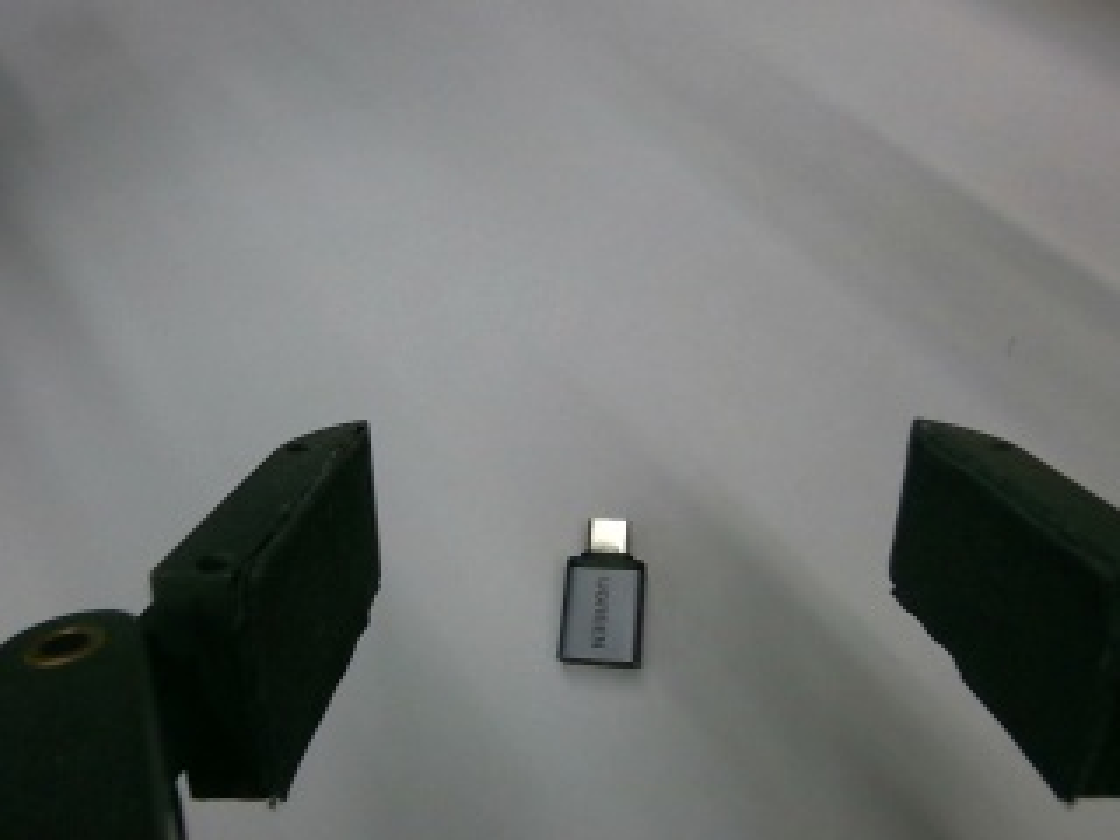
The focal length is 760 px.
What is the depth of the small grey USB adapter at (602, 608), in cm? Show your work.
Real size ≈ 2.6 cm
Edges: (602, 519), (602, 663)
Size in the image = 663 - 519 = 144 px
Distance from the camera = focal length * real size / size in the image = 760 * 2.6 / 144 = 13.7 cm
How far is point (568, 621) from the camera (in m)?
0.14
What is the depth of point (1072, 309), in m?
0.15
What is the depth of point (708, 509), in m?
0.14
